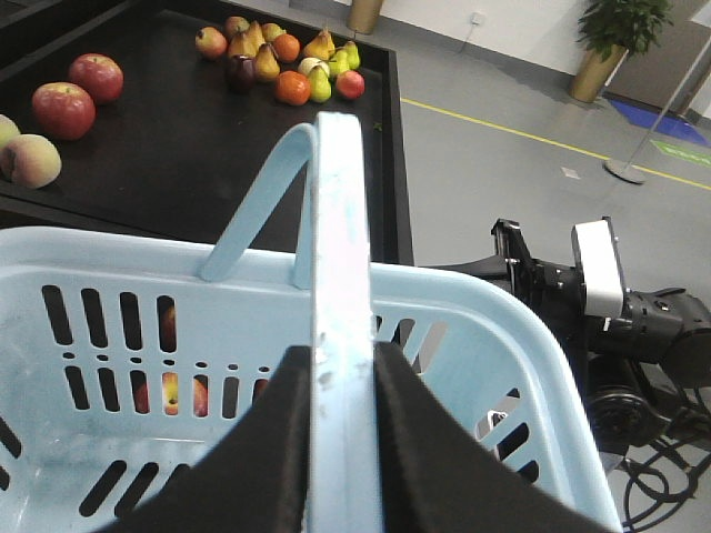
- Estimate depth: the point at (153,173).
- Estimated at 0.925 m.
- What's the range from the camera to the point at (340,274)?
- About 0.128 m from the camera.
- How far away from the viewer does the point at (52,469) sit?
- That's 0.312 m.
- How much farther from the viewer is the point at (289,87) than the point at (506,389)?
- Something like 1.022 m.
